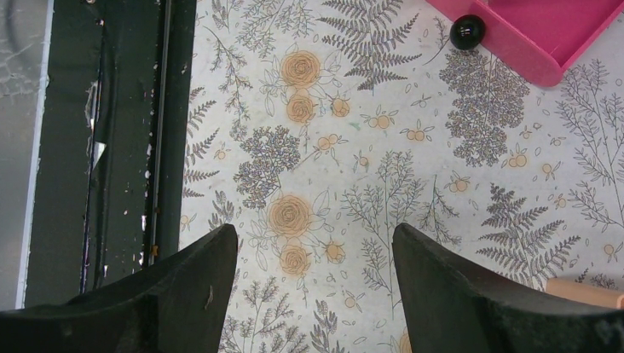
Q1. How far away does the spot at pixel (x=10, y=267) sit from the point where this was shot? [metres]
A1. 0.369

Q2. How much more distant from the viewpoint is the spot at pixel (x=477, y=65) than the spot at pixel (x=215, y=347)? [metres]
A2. 0.242

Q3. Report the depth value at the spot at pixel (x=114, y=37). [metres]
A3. 0.396

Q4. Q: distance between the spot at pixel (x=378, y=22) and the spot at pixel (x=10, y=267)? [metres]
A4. 0.446

